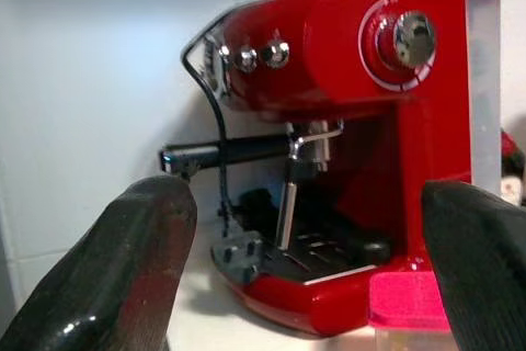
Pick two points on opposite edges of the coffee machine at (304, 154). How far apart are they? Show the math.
Physical span ~ 31.9 cm
Edges: (165, 148), (499, 163)
Apparent span = sqrt((499 - 165)**2 + (163 - 148)**2) = 334 px
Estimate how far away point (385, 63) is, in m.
0.359
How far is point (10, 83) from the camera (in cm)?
48.4
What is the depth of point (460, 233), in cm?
8.1
